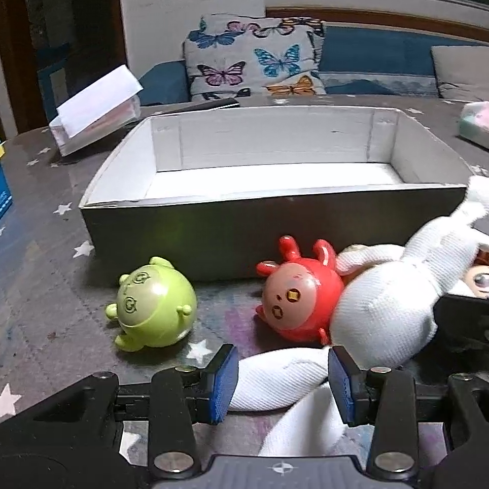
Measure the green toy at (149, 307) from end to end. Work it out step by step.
Actual size ≈ 4.7 cm
Opposite edges: (129, 274), (171, 344)
Size in the image = √((171 − 129)² + (344 − 274)²) = 82 px
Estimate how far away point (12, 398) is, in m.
0.187
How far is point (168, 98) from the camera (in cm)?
130.2
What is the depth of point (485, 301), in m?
0.138
